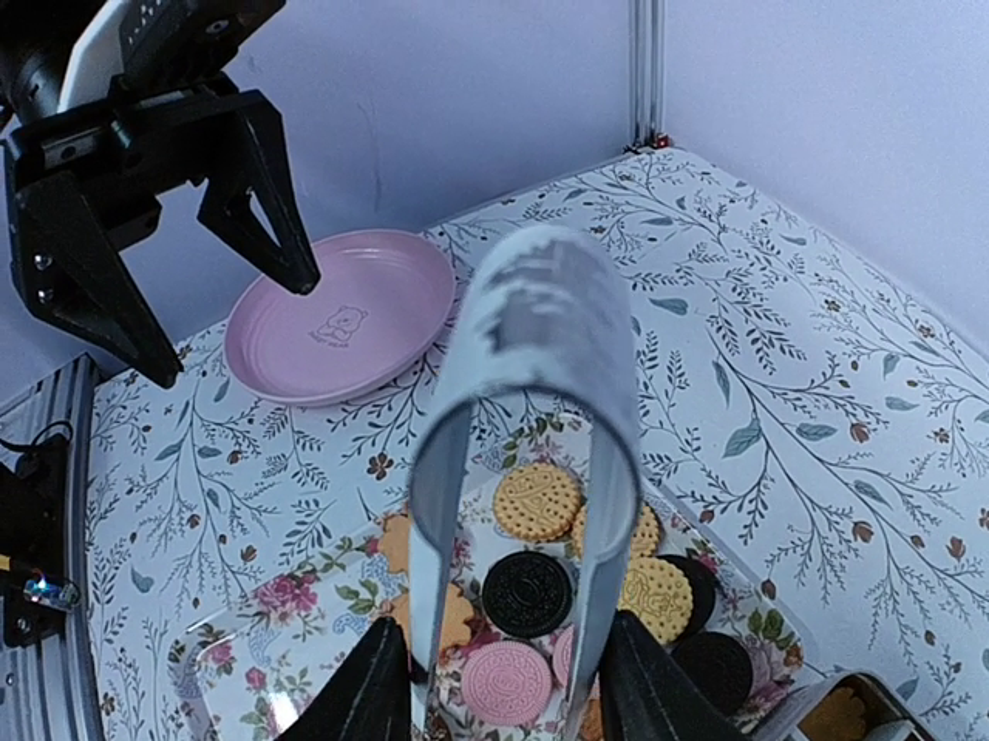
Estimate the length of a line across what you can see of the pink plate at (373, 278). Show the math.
Physical span ≈ 19.4 cm
Edge pixels: (241, 381), (446, 253)
Apparent span = √((446 - 241)² + (381 - 253)²) = 242 px
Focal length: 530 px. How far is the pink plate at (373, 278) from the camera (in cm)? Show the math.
Distance from the camera = focal length × physical span / apparent span = 530 × 19.4 / 242 = 42.5 cm
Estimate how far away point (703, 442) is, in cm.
31.2
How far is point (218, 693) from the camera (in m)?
0.23
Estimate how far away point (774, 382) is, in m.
0.33
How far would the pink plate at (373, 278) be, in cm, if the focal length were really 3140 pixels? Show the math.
Distance from the camera = focal length × physical span / apparent span = 3140 × 19.4 / 242 = 251.7 cm
